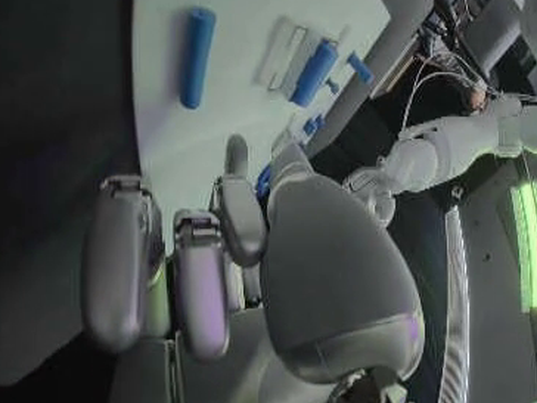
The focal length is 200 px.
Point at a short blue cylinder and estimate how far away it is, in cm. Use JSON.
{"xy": [201, 21], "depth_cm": 8.1}
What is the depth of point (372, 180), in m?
0.37
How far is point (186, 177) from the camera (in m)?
0.20
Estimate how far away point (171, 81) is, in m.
0.11
